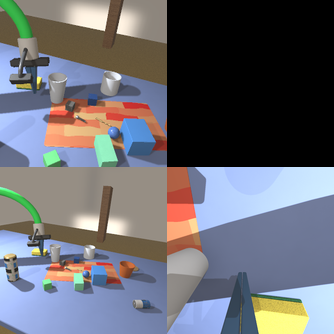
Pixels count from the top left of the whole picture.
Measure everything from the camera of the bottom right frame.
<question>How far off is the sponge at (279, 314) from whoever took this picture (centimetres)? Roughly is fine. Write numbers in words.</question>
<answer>fifteen centimetres</answer>
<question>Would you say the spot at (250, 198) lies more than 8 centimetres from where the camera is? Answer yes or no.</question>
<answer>yes</answer>
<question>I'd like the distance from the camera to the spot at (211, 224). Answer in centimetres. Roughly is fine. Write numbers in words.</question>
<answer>fourteen centimetres</answer>
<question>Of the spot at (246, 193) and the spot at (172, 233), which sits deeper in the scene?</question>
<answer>the spot at (172, 233)</answer>
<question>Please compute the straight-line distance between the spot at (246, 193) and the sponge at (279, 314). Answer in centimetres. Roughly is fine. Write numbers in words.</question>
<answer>seventeen centimetres</answer>
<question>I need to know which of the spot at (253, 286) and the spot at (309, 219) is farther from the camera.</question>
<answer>the spot at (253, 286)</answer>
